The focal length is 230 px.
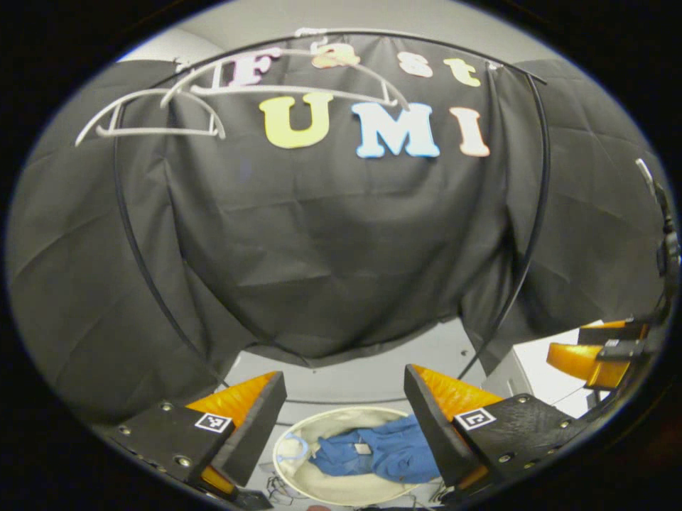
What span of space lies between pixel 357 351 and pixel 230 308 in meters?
0.748

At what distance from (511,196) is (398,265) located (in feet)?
2.285

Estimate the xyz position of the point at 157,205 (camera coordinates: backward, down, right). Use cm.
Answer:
(-77.4, -27.1, -85.4)

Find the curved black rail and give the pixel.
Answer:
(545, 164)

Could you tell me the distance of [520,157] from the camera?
0.702 meters

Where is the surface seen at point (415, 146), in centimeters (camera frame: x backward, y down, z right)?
(-84.8, -54.2, 32.2)

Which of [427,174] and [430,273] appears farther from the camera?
[430,273]

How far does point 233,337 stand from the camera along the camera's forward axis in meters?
1.190

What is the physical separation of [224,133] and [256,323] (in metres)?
1.091

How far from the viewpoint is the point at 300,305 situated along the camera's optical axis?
1.047 metres

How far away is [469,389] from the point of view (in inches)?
4.10

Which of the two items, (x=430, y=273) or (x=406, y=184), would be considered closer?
(x=406, y=184)

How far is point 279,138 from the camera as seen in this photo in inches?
33.44

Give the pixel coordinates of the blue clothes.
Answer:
(385, 451)

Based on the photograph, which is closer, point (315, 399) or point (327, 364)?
point (315, 399)

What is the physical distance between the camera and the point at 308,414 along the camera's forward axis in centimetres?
83.2

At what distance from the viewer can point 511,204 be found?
838 mm

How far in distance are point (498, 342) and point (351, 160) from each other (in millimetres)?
1353

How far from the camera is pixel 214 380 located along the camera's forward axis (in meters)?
0.992
